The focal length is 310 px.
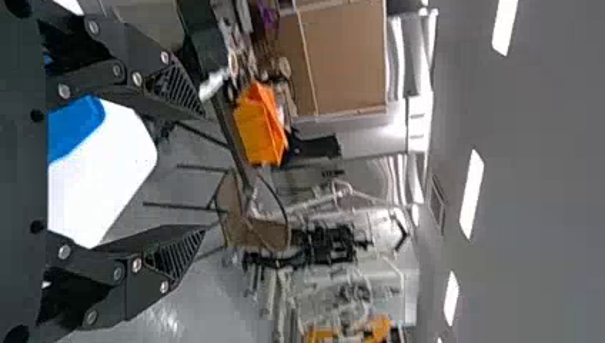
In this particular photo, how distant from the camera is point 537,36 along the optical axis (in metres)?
2.457

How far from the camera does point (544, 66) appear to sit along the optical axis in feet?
7.909

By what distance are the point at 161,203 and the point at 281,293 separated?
3016mm

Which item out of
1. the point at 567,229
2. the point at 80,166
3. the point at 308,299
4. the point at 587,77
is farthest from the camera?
the point at 308,299

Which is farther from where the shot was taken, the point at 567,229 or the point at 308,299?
the point at 308,299

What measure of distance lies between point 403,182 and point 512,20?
2996 mm

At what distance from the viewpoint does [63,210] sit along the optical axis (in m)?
0.497

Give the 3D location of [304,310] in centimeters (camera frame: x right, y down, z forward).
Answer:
(-4.6, 233.8, 513.2)

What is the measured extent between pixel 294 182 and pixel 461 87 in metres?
2.830

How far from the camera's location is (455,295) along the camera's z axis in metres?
4.991

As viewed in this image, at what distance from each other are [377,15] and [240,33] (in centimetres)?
206.5

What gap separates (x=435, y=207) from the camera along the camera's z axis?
16.692 feet

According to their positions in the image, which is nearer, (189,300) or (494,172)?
(189,300)

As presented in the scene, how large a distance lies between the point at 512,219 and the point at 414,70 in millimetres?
2196

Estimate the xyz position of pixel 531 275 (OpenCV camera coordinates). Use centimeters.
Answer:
(208.9, 97.9, 286.2)

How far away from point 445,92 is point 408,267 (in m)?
3.689

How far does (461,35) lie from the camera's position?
364.2 centimetres

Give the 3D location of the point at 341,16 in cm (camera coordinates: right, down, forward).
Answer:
(34.8, -155.6, 312.5)

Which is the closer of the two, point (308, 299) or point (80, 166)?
point (80, 166)

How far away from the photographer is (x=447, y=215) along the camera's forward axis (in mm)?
4819

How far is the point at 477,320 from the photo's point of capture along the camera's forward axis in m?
4.294

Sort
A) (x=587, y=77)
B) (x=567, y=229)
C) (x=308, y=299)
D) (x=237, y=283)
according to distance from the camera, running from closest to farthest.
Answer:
(x=587, y=77) < (x=567, y=229) < (x=237, y=283) < (x=308, y=299)

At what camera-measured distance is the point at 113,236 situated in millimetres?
1615
